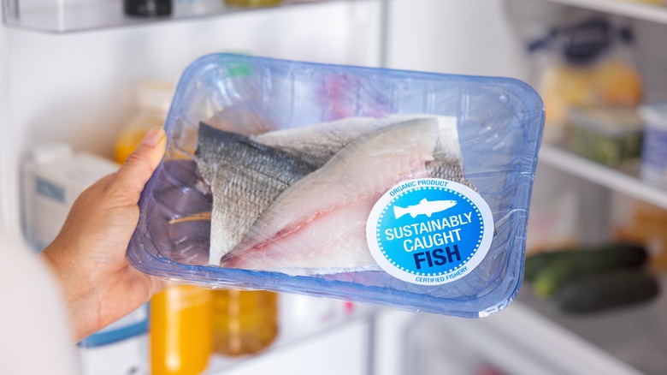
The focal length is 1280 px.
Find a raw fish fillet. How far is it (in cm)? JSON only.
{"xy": [336, 205], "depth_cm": 86.2}
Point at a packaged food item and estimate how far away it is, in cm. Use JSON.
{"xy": [347, 184], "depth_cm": 86.6}
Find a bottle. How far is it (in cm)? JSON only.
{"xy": [144, 116], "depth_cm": 107.9}
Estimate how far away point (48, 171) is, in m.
1.049
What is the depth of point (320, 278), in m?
0.840
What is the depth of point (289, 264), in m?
0.846
